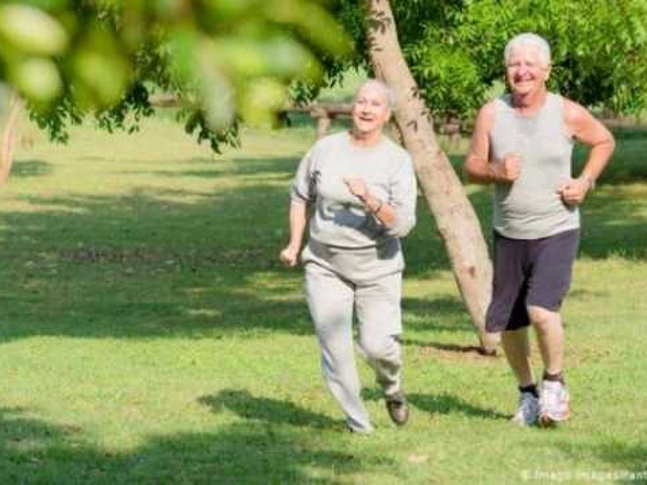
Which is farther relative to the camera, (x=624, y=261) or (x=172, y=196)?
(x=172, y=196)

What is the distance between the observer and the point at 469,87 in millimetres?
18900

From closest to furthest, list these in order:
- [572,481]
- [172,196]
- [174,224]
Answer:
1. [572,481]
2. [174,224]
3. [172,196]

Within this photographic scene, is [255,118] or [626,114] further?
[626,114]

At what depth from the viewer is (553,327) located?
10.3 m

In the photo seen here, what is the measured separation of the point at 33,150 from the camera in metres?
63.4

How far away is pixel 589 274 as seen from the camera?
2549cm

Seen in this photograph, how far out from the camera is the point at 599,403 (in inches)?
478

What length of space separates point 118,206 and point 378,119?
31.5 m

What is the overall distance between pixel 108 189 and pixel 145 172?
23.1 feet

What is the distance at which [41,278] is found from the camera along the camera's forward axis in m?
25.7

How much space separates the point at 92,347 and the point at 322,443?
6152mm

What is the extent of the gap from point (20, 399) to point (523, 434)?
146 inches

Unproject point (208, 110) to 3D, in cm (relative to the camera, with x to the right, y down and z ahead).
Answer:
(-13, -15, 222)

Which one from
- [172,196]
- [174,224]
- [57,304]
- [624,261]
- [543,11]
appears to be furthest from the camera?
[172,196]

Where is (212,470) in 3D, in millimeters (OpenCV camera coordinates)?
(-539, 1110, 9651)

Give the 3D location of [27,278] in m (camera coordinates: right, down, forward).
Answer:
(-3.83, 0.47, 25.72)

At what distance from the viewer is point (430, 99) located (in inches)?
743

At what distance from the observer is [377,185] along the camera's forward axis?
9.98 metres

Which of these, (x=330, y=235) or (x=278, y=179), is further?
(x=278, y=179)

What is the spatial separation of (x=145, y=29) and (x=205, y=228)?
1317 inches

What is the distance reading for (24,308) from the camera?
21436 mm

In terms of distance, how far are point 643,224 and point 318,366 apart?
840 inches
